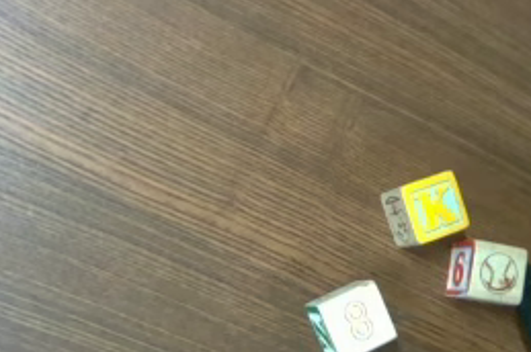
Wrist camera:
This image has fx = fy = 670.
Prompt: If the pale cube seen at 349,314's image x-coordinate (increasing rightward) were mistakenly reported using the baseball cube seen at 491,265's, would the value be too large or too small?
Response: too large

Prompt: Suppose the picture is mirrored left-to-right. Is the pale cube seen at 349,314 then to the left or right of the baseball cube seen at 491,265?
Response: right

Prompt: In a NumPy image array indexed as img[row, col] with row 0 at the top, is the row index of the yellow cube seen at 427,203 larger than that of the pale cube seen at 349,314?
Response: no

